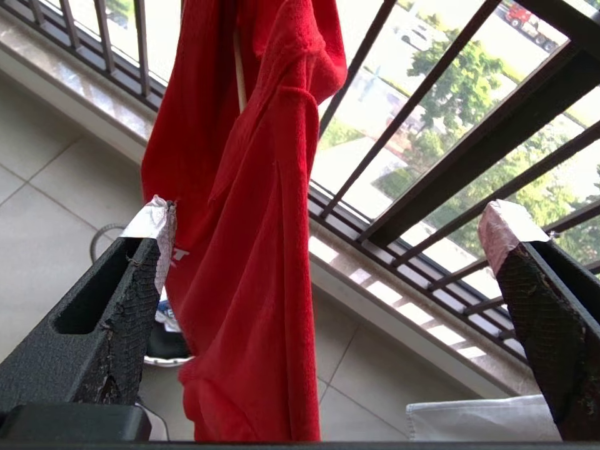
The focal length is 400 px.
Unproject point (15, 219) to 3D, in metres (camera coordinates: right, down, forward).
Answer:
(-0.900, -0.019, 1.252)

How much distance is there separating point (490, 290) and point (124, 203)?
47.06 inches

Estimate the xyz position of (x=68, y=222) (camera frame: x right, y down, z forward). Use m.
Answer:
(-0.756, -0.010, 1.295)

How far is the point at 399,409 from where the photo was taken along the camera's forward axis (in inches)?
52.86

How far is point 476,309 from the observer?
1133 mm

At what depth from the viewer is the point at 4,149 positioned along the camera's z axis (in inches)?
52.49

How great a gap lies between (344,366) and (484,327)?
46.9 centimetres

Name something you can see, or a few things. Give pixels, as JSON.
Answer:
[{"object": "pale stone sill", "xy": [395, 312]}, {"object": "red garment", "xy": [252, 250]}]

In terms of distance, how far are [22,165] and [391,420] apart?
4.911 ft

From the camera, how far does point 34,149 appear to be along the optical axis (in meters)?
1.363

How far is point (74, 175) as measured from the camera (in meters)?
1.366

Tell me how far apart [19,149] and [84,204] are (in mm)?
302

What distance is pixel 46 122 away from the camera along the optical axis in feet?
4.658

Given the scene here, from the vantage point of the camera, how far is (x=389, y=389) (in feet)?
4.492

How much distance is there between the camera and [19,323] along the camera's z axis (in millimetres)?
1136
